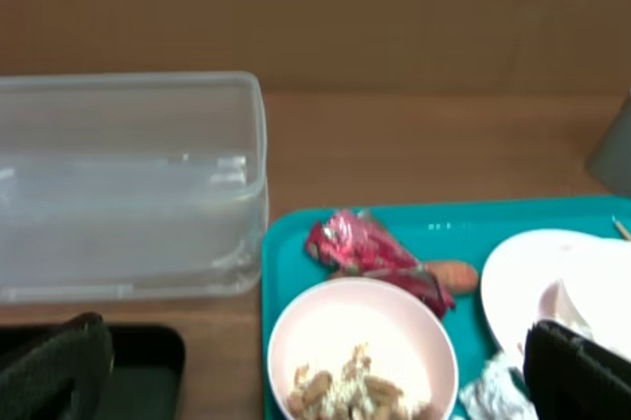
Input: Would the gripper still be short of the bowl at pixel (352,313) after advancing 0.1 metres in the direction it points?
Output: Yes.
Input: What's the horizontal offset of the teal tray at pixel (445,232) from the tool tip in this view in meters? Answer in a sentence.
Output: It comes to 0.123 metres to the right.
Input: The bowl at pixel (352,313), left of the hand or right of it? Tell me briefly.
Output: My answer: right.
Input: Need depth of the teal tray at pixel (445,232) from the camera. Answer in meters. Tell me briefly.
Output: Estimated at 0.427 metres.
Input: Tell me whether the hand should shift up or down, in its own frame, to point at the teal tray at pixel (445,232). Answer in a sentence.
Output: Move the gripper down.
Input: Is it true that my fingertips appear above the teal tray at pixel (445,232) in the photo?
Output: No.
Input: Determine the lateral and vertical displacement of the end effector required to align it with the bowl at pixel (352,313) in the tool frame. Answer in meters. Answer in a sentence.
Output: Go 0.025 metres to the right and 0.159 metres down.
